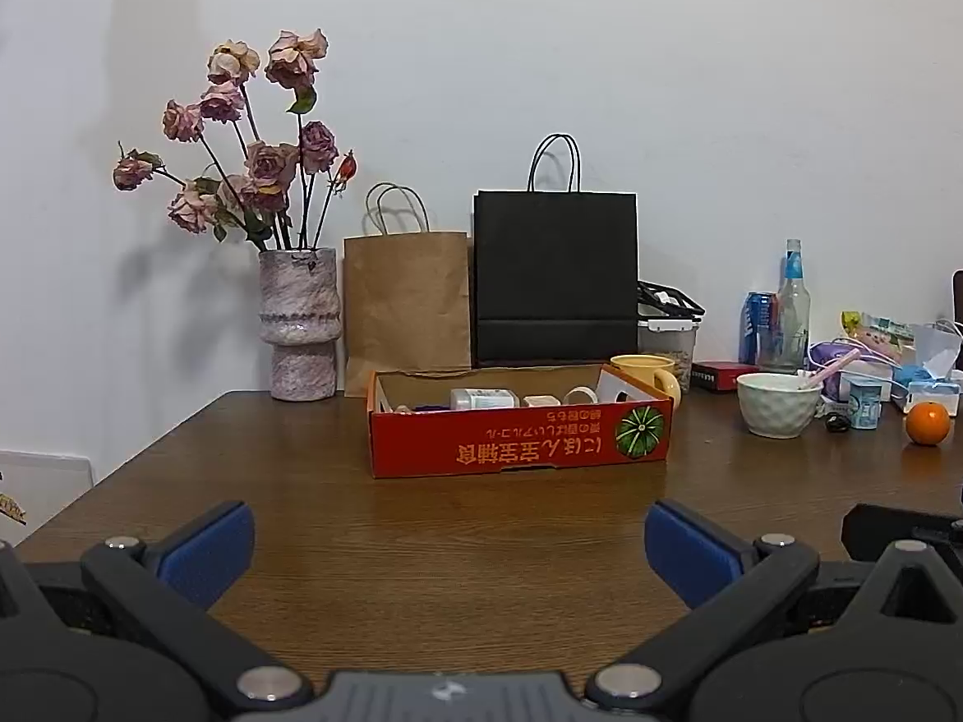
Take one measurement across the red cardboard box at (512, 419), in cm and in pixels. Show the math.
True size ≈ 32.7 cm
Edge pixels: (368, 425), (671, 414)
Size in pixels = sqrt((671 - 368)^2 + (425 - 414)^2) = 303 px
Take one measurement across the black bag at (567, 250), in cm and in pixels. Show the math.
True size ≈ 25.7 cm
Edge pixels: (473, 250), (637, 250)
Size in pixels = 637 - 473 = 164 px
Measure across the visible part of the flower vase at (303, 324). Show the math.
True size ≈ 12.8 cm
Edge pixels: (260, 326), (340, 324)
Size in pixels = sqrt((340 - 260)^2 + (326 - 324)^2) = 80 px
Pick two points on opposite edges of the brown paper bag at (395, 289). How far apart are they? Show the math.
True size ≈ 21.0 cm
Edge pixels: (344, 290), (468, 288)
Size in pixels = sqrt((468 - 344)^2 + (290 - 288)^2) = 124 px
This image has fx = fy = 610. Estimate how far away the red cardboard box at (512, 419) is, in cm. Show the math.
Depth = focal length * true size / size in pixels = 610 * 32.7 / 303 = 65.8 cm
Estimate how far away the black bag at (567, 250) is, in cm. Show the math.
Depth = focal length * true size / size in pixels = 610 * 25.7 / 164 = 95.6 cm
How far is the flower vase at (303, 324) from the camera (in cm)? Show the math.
Depth = focal length * true size / size in pixels = 610 * 12.8 / 80 = 97.6 cm
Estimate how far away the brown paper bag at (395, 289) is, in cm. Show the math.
Depth = focal length * true size / size in pixels = 610 * 21.0 / 124 = 103.3 cm
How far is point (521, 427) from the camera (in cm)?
62.5
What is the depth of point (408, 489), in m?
0.597
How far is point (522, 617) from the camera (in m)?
0.367
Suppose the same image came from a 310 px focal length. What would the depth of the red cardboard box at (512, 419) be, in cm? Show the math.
Depth = focal length * true size / size in pixels = 310 * 32.7 / 303 = 33.5 cm
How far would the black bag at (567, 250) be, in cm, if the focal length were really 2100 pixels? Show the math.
Depth = focal length * true size / size in pixels = 2100 * 25.7 / 164 = 329.1 cm
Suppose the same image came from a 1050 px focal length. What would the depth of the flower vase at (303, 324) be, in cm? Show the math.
Depth = focal length * true size / size in pixels = 1050 * 12.8 / 80 = 168.0 cm
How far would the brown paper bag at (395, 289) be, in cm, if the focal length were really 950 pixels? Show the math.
Depth = focal length * true size / size in pixels = 950 * 21.0 / 124 = 160.9 cm
